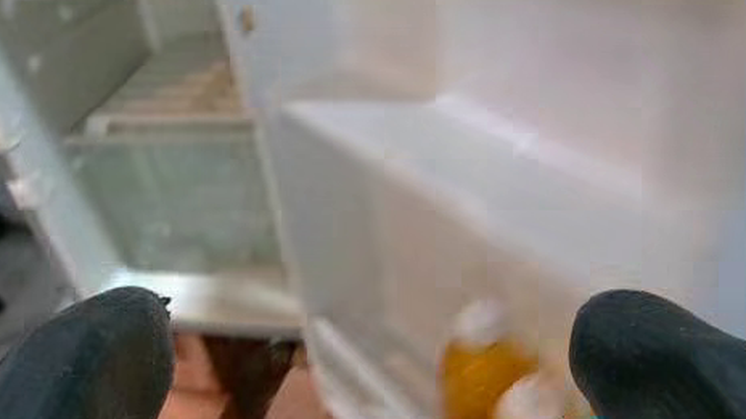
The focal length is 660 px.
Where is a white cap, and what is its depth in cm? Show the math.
Location: (531, 408)
Edge pixels: (502, 396), (565, 413)
Size in the image = √((565 − 502)² + (413 − 396)²) = 65 px
True size ≈ 4.3 cm
Distance = focal length × true size ÷ size in the image = 660 × 4.3 ÷ 65 = 43.7 cm
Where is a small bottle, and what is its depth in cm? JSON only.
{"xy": [484, 360], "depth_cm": 46.9}
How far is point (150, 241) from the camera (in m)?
0.906
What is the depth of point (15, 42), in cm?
72.8
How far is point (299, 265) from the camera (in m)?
0.552
